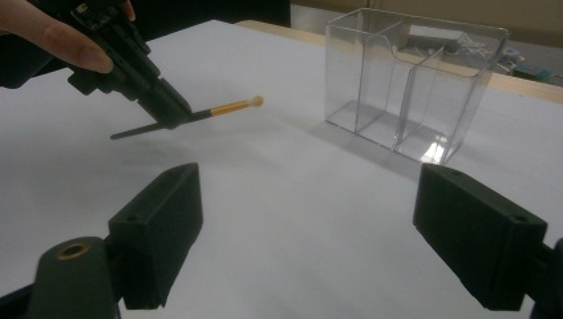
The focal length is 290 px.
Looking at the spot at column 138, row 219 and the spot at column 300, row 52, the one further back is the spot at column 300, row 52.
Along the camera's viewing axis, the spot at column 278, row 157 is 11 inches out.
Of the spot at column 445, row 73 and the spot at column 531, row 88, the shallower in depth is the spot at column 445, row 73.
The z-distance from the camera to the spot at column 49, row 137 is 13 inches.
